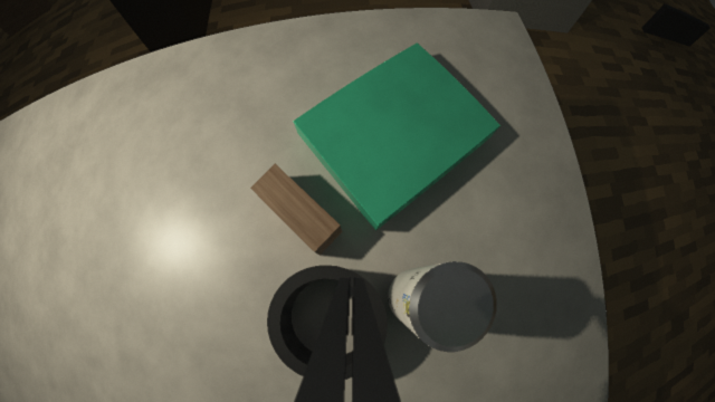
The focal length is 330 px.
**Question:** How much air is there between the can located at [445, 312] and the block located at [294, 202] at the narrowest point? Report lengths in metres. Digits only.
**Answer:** 0.067

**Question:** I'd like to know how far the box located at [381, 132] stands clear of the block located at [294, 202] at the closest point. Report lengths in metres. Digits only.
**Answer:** 0.026

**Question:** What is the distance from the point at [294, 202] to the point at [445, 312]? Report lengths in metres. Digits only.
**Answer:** 0.162

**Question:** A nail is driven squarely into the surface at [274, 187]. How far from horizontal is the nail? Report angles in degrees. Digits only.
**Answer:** 90

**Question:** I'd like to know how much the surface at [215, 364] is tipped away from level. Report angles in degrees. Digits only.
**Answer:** 0

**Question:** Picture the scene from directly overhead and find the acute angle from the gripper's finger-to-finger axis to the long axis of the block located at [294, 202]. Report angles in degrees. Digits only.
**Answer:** 41

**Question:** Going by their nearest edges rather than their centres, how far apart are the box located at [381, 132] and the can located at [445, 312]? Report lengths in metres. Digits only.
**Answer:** 0.047

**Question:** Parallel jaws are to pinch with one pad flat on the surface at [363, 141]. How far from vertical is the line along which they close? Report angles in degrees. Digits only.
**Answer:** 0

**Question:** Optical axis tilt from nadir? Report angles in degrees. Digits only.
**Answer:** 13

